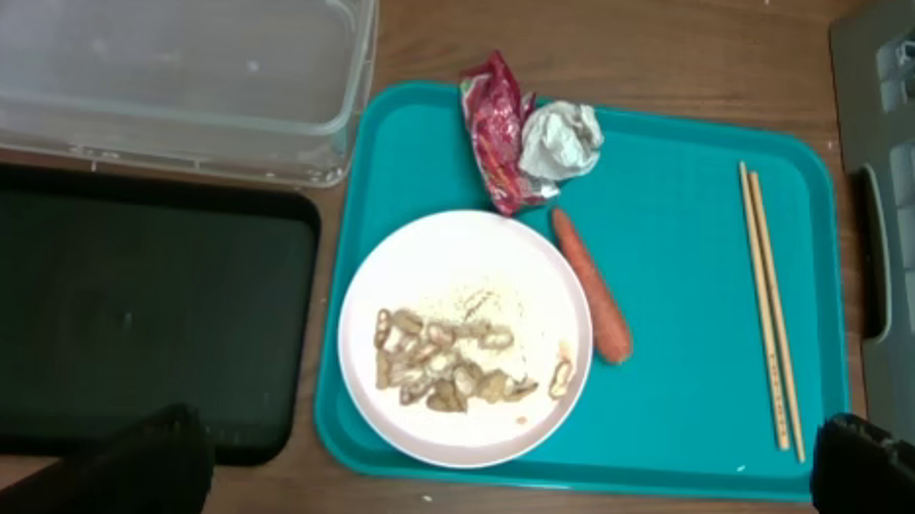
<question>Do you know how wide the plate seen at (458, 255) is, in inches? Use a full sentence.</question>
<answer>The physical width of the plate seen at (458, 255) comes out to 7.3 inches.</answer>
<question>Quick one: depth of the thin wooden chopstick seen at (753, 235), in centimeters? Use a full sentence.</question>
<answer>The z-distance from the camera to the thin wooden chopstick seen at (753, 235) is 54.8 centimeters.</answer>
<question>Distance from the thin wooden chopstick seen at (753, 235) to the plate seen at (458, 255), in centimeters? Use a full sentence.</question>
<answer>A string stretched from the plate seen at (458, 255) to the thin wooden chopstick seen at (753, 235) would measure 25.6 centimeters.</answer>
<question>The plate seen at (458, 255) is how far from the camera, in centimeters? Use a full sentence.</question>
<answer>The estimated depth of the plate seen at (458, 255) from the camera is 49.1 centimeters.</answer>
